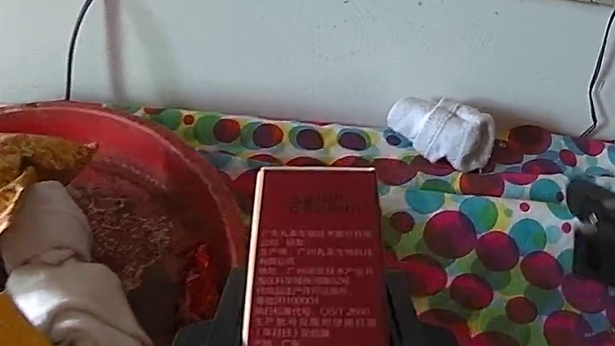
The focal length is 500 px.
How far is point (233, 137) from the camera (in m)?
0.356
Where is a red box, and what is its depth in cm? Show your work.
Location: (312, 304)
Edges: (243, 308), (388, 308)
Size in the image = 388 − 243 = 145 px
Real size ≈ 2.8 cm
Distance = focal length × real size ÷ size in the image = 500 × 2.8 ÷ 145 = 9.7 cm
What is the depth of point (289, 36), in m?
0.348
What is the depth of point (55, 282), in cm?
19.1
